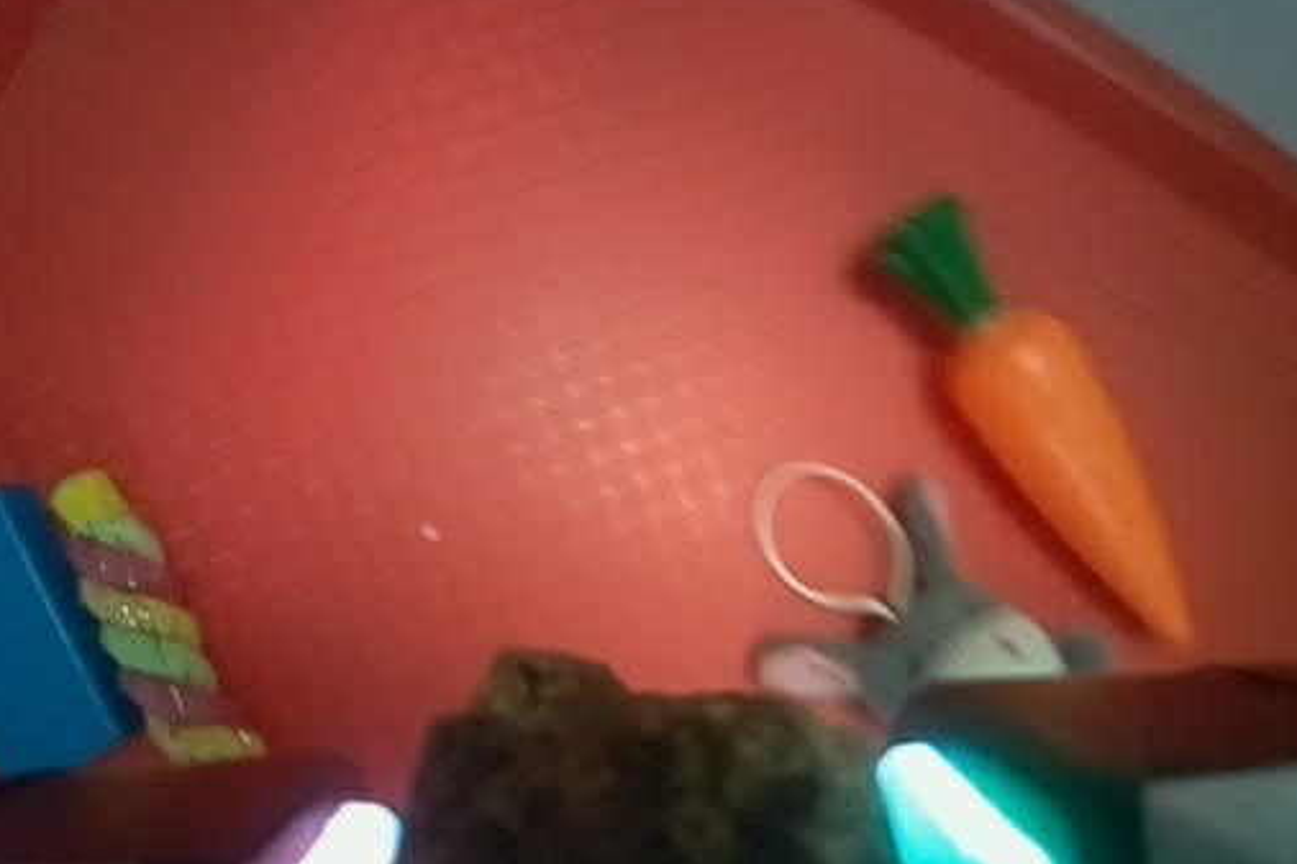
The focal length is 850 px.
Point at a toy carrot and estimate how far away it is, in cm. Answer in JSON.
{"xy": [1057, 439], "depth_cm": 19.0}
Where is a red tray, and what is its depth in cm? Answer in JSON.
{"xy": [503, 221], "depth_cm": 19.2}
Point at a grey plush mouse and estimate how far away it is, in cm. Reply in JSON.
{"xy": [952, 642], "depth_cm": 17.9}
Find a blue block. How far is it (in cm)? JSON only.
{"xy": [6, 631], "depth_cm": 16.5}
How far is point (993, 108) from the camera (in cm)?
20.8
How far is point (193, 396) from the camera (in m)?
0.183
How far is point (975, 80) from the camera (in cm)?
20.8
